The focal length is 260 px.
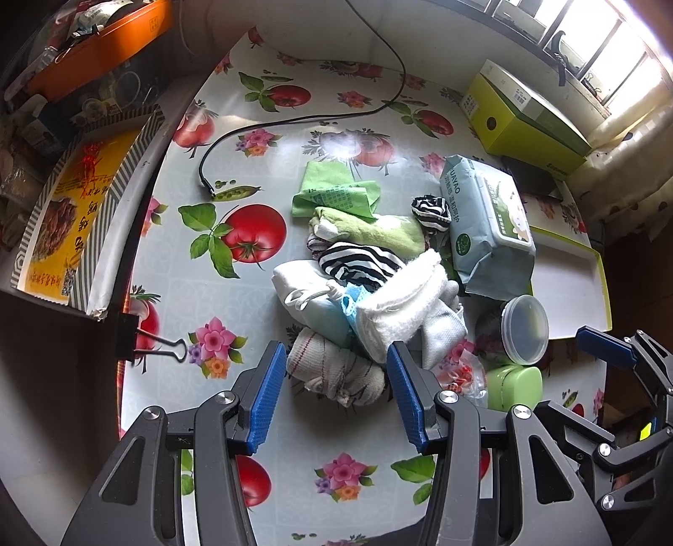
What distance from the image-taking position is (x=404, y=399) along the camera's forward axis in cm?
8.9

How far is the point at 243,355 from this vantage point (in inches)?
8.68

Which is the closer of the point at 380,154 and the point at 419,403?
the point at 419,403

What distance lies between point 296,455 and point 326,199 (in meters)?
0.250

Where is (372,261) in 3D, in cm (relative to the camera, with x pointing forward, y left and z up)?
(19.8, -2.9, 1.6)

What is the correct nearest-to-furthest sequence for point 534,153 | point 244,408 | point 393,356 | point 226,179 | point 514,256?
1. point 244,408
2. point 393,356
3. point 514,256
4. point 226,179
5. point 534,153

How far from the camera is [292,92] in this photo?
332 mm

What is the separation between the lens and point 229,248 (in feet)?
0.810

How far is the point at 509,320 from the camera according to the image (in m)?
0.200

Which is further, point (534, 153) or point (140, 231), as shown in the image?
point (534, 153)

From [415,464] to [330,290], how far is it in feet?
0.664

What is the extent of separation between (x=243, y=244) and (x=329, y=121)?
0.220 m

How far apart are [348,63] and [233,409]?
561 mm

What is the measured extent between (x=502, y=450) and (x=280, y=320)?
0.675 feet

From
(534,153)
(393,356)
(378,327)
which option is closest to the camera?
(393,356)

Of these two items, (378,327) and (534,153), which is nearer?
(378,327)

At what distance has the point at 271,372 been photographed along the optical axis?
9.5cm

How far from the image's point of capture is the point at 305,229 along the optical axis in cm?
26.3

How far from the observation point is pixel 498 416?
6.7 cm

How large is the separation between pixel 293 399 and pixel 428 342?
0.128 m

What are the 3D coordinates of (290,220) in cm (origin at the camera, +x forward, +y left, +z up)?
(26.4, 4.7, 6.5)

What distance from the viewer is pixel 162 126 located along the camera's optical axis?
0.295m

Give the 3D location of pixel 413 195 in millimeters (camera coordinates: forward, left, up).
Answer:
(295, -96, 106)
